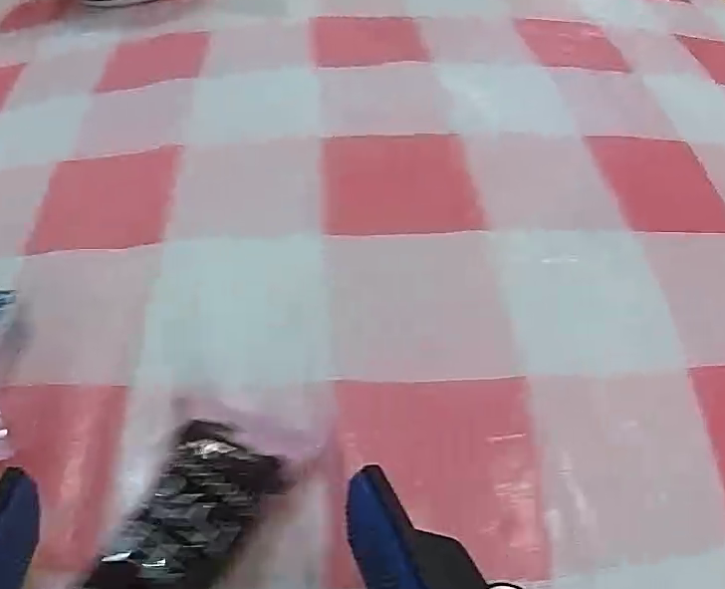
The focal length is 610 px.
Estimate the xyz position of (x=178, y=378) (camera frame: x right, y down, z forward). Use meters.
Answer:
(-0.051, 0.024, 0.166)

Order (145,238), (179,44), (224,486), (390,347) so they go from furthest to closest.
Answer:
(179,44) > (145,238) > (390,347) > (224,486)

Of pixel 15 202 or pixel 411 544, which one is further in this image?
pixel 15 202

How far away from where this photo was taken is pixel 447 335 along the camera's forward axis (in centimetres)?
17.7

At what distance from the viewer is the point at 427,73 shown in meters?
0.273

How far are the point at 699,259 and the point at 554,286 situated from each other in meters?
0.065

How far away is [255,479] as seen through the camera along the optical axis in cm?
13.7

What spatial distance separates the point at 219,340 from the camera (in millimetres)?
174

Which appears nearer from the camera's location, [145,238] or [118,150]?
[145,238]

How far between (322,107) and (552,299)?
128 mm

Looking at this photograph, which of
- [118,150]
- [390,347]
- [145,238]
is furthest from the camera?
[118,150]

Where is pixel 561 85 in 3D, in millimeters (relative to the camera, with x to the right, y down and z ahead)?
(99, -97, 271)

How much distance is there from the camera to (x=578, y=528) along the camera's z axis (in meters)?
0.139

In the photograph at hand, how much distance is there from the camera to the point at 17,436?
0.151 metres

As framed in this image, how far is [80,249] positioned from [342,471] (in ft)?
0.403

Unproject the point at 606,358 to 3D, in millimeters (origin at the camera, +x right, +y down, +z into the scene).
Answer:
(74, 17, 172)

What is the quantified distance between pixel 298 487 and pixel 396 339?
5.2cm

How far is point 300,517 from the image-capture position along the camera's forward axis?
5.53 inches

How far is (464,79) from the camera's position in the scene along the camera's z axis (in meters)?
0.271

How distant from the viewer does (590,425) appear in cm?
15.8

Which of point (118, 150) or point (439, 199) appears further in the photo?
point (118, 150)

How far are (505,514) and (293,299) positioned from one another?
0.088m

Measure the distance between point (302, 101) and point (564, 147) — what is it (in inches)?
4.44
